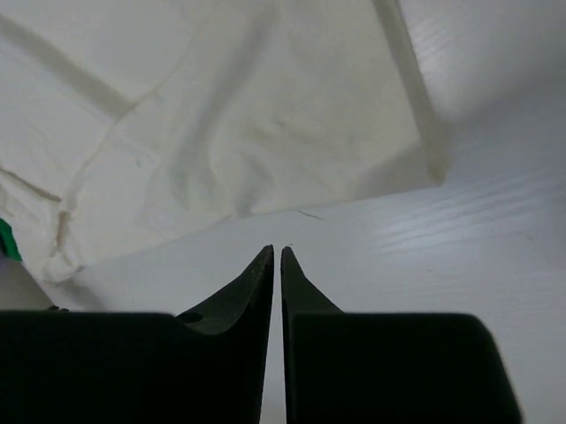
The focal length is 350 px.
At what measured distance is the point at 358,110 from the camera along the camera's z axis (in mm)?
171

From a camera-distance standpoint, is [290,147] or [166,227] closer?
[290,147]

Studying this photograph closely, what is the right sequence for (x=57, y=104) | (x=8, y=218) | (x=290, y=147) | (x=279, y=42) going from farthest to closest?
(x=8, y=218) > (x=57, y=104) > (x=290, y=147) > (x=279, y=42)

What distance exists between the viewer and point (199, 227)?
0.293m

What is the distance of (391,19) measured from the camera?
0.475ft

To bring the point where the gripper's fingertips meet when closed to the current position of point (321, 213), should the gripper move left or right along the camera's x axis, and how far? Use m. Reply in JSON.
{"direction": "right", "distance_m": 0.025}

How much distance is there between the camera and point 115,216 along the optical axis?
367 mm

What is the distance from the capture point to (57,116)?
1.080 feet

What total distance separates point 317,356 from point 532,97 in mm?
147

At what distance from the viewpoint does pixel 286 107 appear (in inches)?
7.56

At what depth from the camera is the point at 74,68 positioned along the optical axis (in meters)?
0.278

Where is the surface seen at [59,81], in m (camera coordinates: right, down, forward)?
(-0.202, -0.112, 0.299)

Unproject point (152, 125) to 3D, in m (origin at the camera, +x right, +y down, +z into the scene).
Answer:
(-0.104, -0.063, 0.261)

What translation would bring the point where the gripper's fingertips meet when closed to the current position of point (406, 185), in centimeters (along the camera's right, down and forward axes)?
(6.5, -3.2, 2.7)

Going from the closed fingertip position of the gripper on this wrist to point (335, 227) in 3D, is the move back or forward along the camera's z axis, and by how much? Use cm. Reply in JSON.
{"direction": "forward", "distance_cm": 6.6}

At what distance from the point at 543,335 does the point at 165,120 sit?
265 mm

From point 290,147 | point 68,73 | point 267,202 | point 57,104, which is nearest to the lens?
point 290,147

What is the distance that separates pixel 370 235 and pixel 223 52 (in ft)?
0.442

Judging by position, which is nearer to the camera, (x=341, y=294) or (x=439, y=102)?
(x=439, y=102)

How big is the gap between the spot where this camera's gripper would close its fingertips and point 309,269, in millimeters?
101

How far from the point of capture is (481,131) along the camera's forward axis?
5.78 inches

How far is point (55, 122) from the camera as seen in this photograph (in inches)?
13.32

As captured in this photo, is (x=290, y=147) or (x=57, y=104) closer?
(x=290, y=147)

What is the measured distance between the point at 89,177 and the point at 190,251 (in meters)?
0.140

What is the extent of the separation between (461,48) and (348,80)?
1.96 inches

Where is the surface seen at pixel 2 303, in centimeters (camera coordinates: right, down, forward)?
(-59.3, 19.3, 70.5)

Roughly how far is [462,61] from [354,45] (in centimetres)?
4.7
